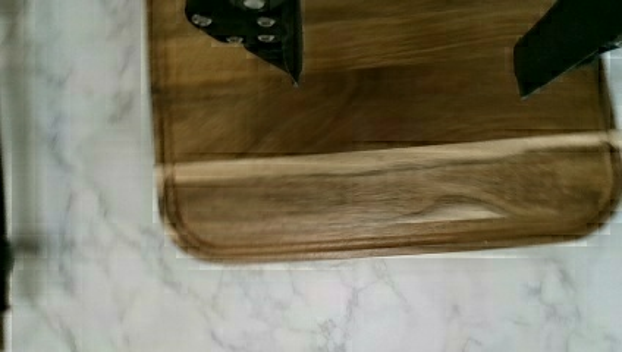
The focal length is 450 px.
[request] Guess how far the cutting board located at (380,191) is from the lens.
A) 1110 millimeters
B) 380 millimeters
C) 222 millimeters
D) 650 millimeters
[reply] B) 380 millimeters
[request] Let me know the depth of the spot at (140,272).
A) 550 millimeters
B) 196 millimeters
C) 390 millimeters
D) 276 millimeters
[reply] C) 390 millimeters
[request] Report the point-to-point distance between the spot at (531,223) and the cutting board located at (380,191).
A) 128 millimeters
B) 502 millimeters
C) 993 millimeters
D) 254 millimeters
[reply] A) 128 millimeters
[request] Compute the depth of the spot at (55,74) in camera coordinates.
A) 411 millimeters
B) 685 millimeters
C) 246 millimeters
[reply] A) 411 millimeters
[request] depth from camera for the spot at (568,195)
A) 181 millimeters
B) 1680 millimeters
C) 380 millimeters
D) 799 millimeters
[reply] C) 380 millimeters
